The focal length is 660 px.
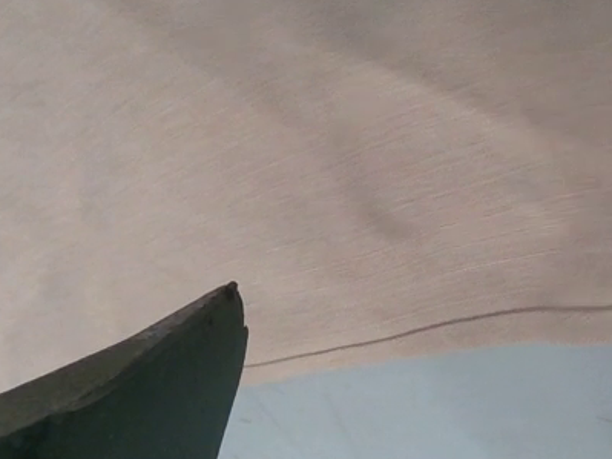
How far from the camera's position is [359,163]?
0.183 meters

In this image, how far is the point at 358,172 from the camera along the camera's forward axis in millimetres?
186

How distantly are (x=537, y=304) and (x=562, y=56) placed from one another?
7.4cm

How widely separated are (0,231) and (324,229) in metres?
0.163

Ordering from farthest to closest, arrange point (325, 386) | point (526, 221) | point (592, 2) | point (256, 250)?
point (325, 386) > point (256, 250) > point (526, 221) > point (592, 2)

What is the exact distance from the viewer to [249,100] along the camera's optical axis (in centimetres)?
19.1

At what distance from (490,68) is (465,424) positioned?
136mm

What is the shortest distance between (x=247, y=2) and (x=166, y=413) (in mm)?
106

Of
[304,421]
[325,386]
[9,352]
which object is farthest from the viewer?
[9,352]

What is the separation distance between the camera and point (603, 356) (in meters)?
0.179

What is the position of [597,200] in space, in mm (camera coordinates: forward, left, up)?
(151, -71, 7)

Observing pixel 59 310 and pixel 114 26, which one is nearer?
pixel 114 26

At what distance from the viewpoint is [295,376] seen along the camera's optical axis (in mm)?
264

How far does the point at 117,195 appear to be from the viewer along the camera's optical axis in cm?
24.9

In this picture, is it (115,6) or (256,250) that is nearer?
(115,6)

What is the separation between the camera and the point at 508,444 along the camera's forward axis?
0.224 metres

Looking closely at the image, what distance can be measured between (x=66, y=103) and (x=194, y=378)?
0.141m

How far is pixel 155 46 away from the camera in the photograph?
0.648 feet

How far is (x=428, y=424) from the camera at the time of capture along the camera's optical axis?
240 millimetres

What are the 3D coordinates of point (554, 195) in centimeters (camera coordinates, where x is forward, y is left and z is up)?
(15.7, -6.2, 0.8)

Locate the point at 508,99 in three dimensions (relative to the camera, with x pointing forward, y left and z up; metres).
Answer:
(0.149, -0.047, 0.031)

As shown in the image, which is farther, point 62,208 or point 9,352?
point 9,352
